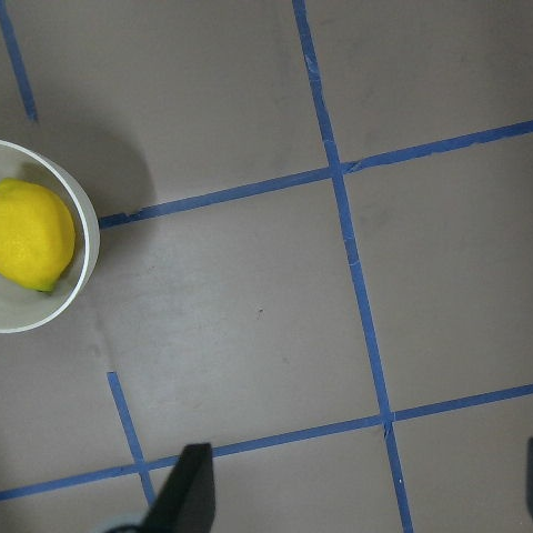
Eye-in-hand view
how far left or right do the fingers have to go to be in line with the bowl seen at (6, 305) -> It comes to 28.3 cm left.
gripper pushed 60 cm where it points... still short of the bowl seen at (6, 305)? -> no
